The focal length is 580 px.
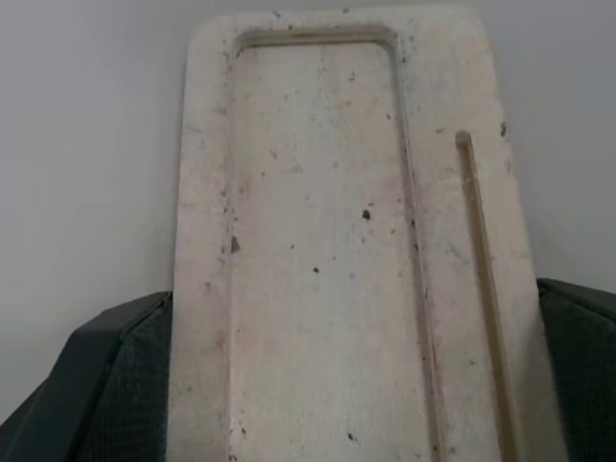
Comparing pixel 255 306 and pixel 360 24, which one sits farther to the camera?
pixel 360 24

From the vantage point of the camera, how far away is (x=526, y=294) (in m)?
0.095

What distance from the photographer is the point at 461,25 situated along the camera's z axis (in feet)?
0.390

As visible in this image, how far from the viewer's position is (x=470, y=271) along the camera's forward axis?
98 millimetres

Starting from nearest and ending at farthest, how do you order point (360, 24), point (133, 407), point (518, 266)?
1. point (133, 407)
2. point (518, 266)
3. point (360, 24)

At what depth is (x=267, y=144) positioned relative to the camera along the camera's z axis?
0.367 ft

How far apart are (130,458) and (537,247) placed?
0.242 feet

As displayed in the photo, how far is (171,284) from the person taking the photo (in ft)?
0.332

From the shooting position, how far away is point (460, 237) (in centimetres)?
10.1

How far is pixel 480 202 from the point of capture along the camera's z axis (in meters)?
0.103

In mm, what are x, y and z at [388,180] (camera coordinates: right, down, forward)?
(15, -9, 108)

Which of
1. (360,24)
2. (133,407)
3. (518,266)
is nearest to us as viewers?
(133,407)

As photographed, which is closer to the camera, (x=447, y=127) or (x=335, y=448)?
(x=335, y=448)

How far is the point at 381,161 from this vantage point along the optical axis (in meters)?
0.110

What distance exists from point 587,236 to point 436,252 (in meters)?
0.027

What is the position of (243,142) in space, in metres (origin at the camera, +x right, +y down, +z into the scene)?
(-0.012, -0.017, 0.112)

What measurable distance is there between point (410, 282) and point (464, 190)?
0.066 feet

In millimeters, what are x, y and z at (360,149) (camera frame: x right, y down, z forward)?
(10, -15, 111)

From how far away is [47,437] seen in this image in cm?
6.0

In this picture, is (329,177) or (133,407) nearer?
(133,407)

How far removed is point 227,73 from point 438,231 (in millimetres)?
52

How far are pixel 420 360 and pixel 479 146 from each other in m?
0.041

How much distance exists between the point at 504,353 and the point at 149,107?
8.1 centimetres
